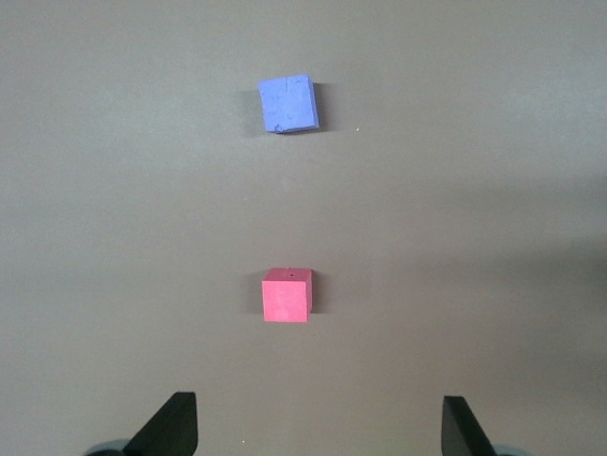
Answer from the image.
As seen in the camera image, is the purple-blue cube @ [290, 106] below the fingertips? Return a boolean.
False

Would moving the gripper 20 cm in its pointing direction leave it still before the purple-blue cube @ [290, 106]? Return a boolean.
True

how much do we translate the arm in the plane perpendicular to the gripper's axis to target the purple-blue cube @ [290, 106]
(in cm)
5.8 left / 21.8 up

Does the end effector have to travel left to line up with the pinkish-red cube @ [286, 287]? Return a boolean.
True

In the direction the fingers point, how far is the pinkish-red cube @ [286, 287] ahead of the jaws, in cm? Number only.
39.5

